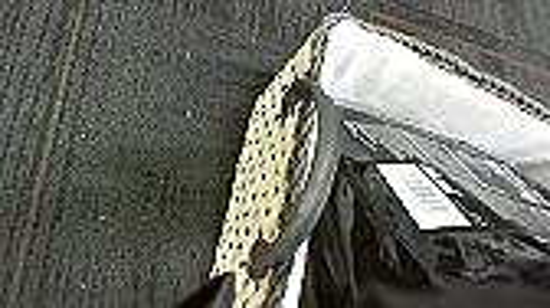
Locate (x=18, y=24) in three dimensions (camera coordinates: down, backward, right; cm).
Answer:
(-14.8, -31.3, -27.2)

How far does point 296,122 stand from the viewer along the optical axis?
0.23 meters

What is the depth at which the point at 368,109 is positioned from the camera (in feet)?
1.11

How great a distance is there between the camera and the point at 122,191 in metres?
0.31

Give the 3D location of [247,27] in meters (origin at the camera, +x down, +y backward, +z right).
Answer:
(-0.190, -0.414, -0.034)

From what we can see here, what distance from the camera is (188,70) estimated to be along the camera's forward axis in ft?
1.22

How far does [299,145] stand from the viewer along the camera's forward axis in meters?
0.21

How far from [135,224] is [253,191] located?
0.14m

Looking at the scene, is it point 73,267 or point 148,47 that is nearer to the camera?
point 73,267

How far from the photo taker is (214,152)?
14.14 inches

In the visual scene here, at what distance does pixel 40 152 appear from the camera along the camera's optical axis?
0.29m

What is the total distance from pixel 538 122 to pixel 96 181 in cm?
48.3

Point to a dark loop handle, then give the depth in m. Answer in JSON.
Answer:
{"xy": [315, 175], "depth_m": 0.151}

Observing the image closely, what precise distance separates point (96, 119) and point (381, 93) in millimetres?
311

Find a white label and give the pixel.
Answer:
[420,198]

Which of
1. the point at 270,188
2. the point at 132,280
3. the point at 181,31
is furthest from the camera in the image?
the point at 181,31

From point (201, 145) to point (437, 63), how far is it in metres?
0.27

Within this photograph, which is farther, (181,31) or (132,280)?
(181,31)

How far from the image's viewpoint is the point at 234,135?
37.3 cm

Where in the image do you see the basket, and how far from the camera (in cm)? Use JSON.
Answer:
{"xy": [266, 175], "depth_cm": 25.7}
